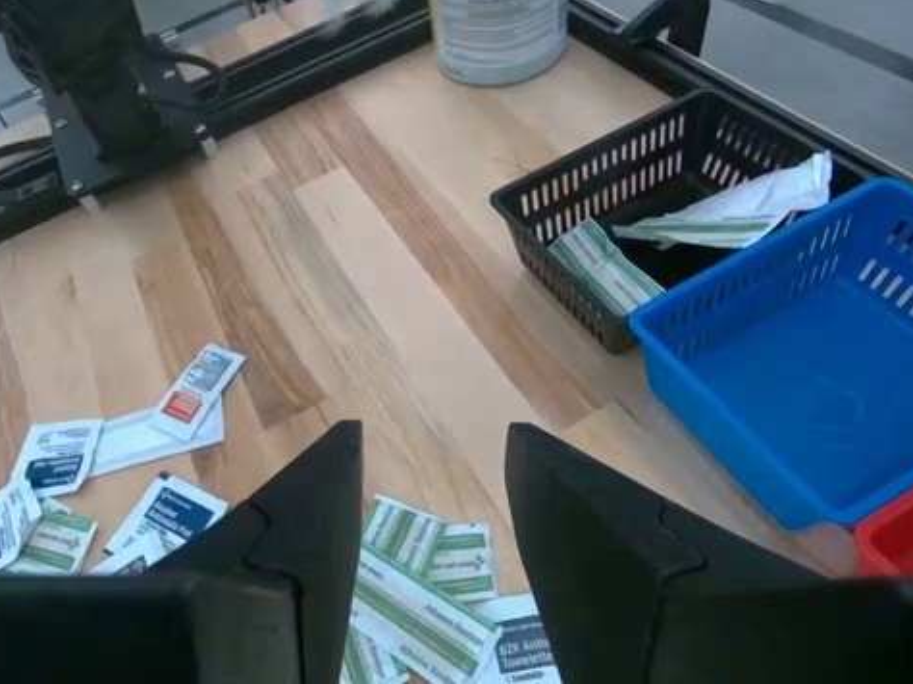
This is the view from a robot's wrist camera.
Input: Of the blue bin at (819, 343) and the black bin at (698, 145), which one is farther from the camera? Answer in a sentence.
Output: The farther one is the black bin.
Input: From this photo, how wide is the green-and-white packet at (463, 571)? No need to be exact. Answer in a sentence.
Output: It's about 0.03 metres across.
